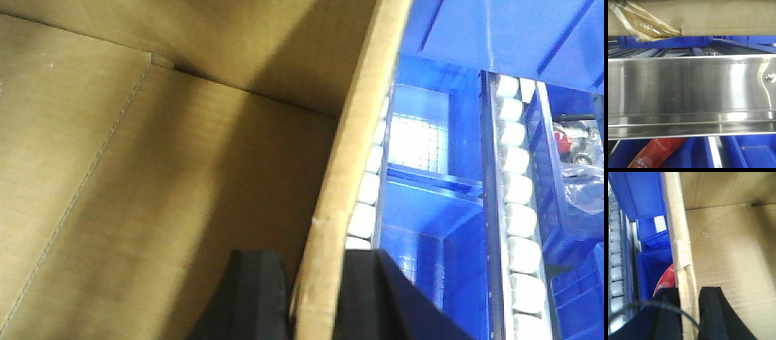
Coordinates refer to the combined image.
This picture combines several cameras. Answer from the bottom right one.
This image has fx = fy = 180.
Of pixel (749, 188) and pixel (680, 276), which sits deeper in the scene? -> Pixel (749, 188).
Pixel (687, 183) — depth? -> 25.9 centimetres.
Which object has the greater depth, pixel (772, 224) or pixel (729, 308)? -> Pixel (772, 224).
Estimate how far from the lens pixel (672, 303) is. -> 9.6 centimetres.
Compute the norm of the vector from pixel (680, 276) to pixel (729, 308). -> 2.9 centimetres.
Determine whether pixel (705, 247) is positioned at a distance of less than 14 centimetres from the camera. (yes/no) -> No.
